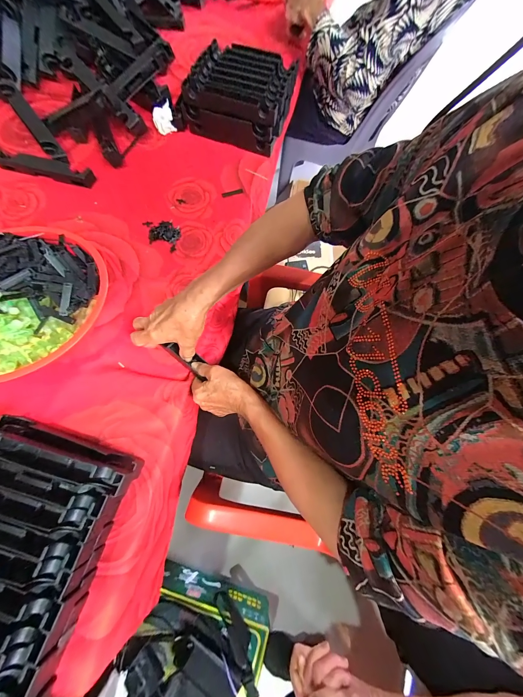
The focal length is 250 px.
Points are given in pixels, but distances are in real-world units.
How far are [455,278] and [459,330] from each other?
3.9 centimetres

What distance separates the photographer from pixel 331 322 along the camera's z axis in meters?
0.26

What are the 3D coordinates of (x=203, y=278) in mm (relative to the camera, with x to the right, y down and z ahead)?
(-74, -90, 325)

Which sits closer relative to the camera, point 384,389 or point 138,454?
point 384,389

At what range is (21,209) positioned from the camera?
0.51 m

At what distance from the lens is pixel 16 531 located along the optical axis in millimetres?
286

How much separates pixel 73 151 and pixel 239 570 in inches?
47.24

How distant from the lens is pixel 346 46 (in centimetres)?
56.3

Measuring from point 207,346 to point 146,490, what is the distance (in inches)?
9.54

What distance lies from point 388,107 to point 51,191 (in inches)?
36.47

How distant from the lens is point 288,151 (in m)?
0.90

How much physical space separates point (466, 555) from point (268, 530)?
0.865 feet

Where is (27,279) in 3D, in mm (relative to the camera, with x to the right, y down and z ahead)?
(-314, -93, 342)

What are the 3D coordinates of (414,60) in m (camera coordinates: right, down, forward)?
(0.380, -0.717, 0.619)

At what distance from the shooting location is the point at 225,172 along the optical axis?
0.56 meters

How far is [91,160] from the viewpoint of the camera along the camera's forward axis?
546 mm

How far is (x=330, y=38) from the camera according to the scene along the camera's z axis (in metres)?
0.57

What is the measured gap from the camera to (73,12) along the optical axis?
570mm

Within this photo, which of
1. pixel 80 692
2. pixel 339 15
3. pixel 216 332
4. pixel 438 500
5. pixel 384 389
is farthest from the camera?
pixel 339 15

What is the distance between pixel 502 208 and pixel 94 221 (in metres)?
0.61

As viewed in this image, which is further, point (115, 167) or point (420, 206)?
point (115, 167)

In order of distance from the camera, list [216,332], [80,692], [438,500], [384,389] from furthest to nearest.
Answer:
[216,332] > [80,692] > [384,389] > [438,500]
